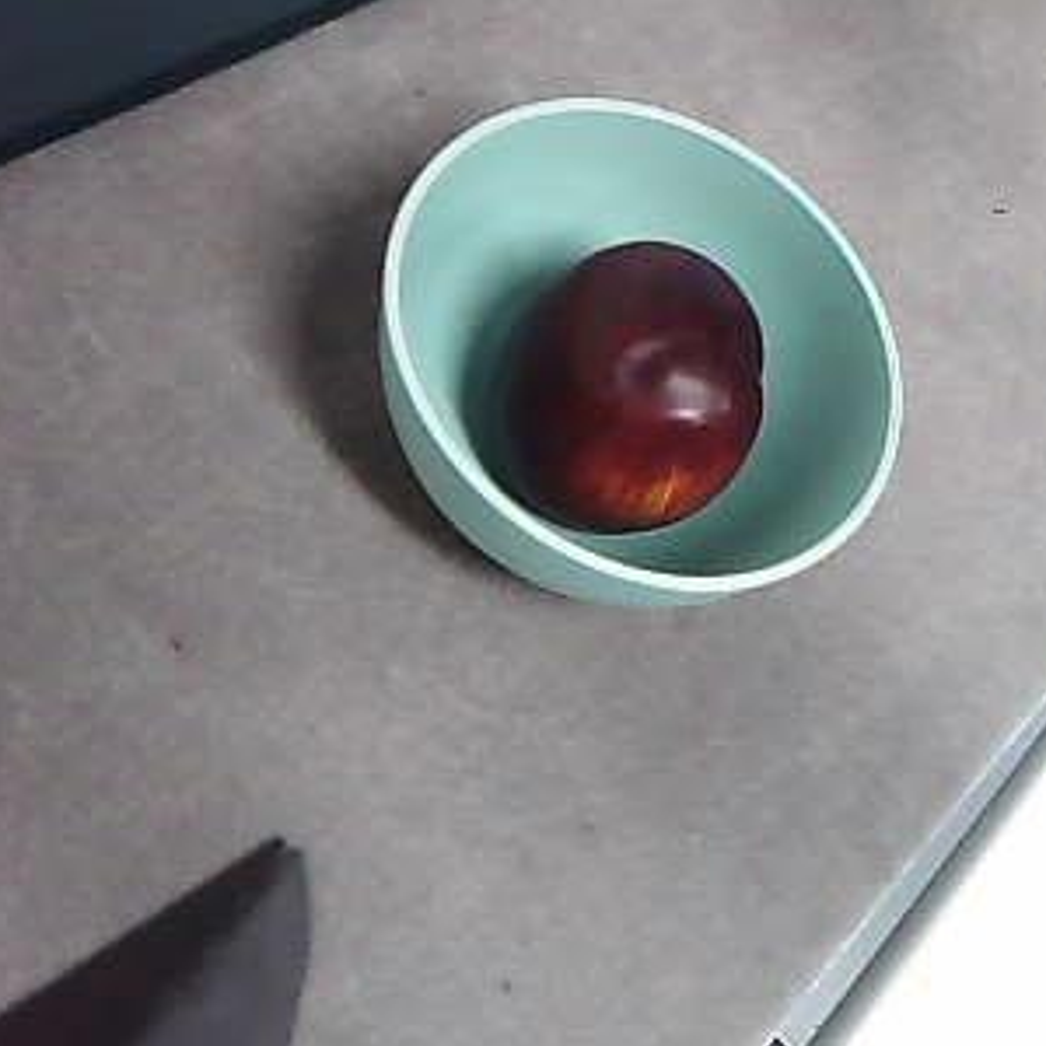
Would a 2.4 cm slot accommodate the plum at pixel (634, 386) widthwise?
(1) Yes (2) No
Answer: (2) No
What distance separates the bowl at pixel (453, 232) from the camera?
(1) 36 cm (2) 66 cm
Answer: (1) 36 cm
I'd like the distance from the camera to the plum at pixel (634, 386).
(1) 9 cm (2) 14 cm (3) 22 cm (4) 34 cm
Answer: (4) 34 cm
